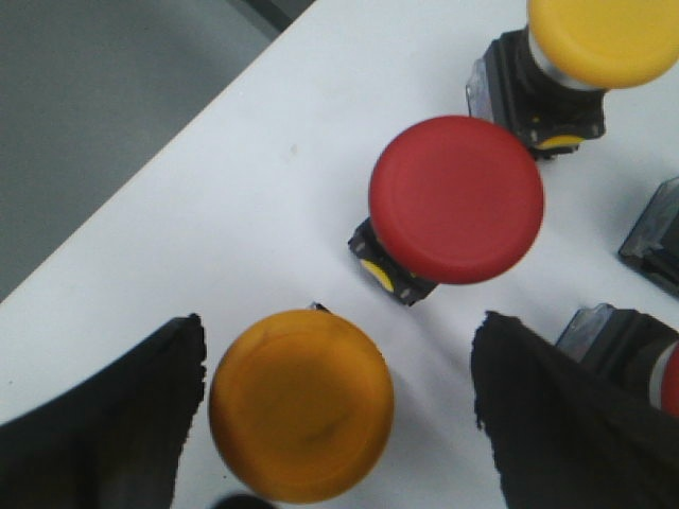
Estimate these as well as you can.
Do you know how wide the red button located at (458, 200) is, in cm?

approximately 3.7 centimetres

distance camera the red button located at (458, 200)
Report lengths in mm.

approximately 113 millimetres

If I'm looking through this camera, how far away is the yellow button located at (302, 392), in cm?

approximately 10.6 centimetres

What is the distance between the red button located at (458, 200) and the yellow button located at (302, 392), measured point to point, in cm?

approximately 5.2 centimetres

